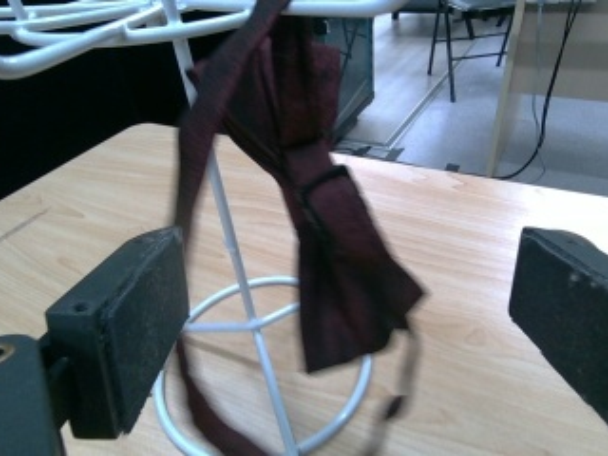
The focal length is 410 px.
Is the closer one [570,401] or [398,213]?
[570,401]

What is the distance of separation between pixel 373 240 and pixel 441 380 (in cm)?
15.1

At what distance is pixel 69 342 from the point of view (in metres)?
0.064

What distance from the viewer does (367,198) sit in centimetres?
37.8

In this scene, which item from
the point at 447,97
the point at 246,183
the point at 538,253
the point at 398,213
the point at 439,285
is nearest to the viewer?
the point at 538,253

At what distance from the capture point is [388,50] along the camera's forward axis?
9.507 ft

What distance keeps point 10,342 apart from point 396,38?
11.257ft

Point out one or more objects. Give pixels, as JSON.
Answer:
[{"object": "bow tie", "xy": [342, 276]}, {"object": "rack", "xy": [29, 52]}]

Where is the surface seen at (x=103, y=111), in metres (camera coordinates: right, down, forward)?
(-0.512, -0.299, 1.068)

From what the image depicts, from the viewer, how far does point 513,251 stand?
30.7 cm

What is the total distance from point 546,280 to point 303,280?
7.5 cm

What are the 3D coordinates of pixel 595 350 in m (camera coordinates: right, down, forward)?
(0.051, 0.022, 0.071)

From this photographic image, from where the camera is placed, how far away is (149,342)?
78 millimetres

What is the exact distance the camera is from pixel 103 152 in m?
0.532

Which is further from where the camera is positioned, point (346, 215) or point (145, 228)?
point (145, 228)

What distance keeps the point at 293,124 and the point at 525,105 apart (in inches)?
74.20

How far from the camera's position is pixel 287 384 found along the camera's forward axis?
0.247 metres

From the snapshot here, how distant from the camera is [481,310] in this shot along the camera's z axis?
269 mm
